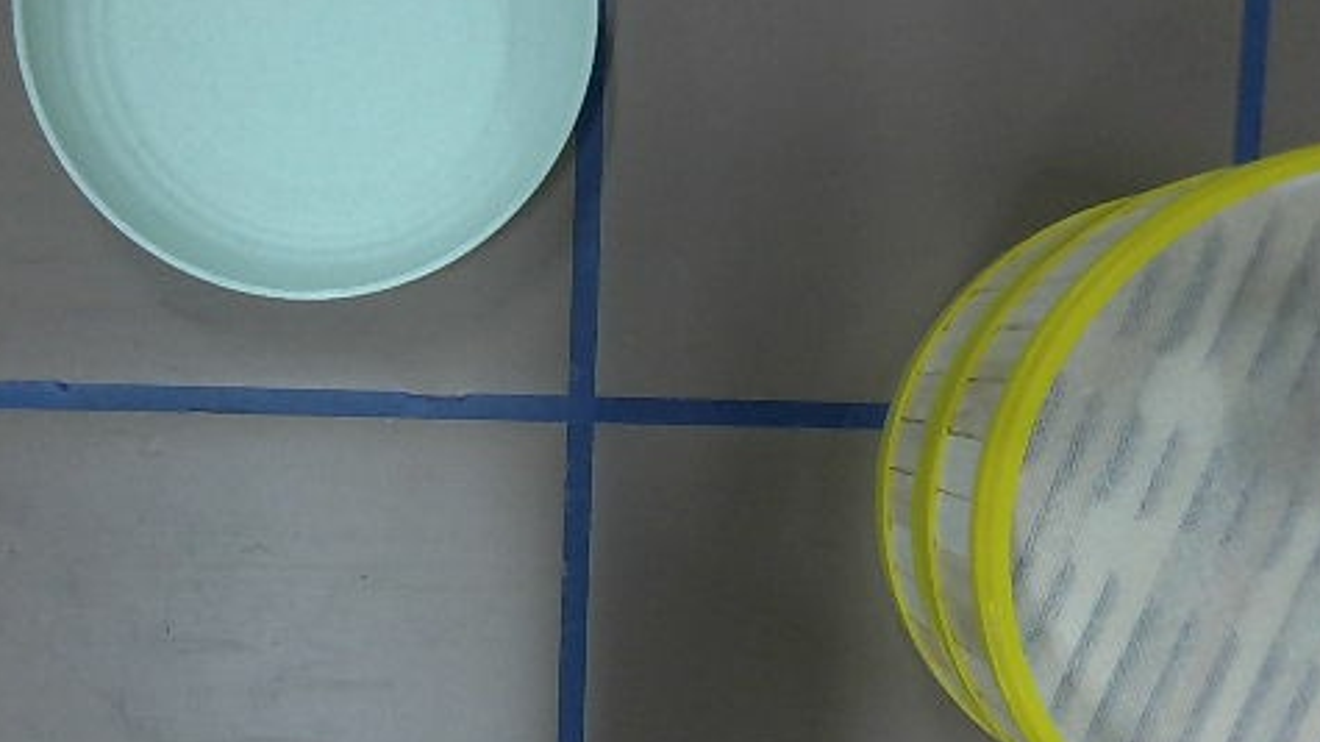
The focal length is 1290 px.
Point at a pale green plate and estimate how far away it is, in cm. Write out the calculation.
Location: (307, 18)
Endpoints: (18, 47), (593, 47)
Span in the image = 593 − 18 = 575 px
Real span ≈ 19.8 cm
Distance = focal length × real span ÷ span in the image = 1290 × 19.8 ÷ 575 = 44.4 cm
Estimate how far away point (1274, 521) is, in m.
0.396
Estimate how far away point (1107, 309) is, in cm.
38.8
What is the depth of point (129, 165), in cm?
46.0
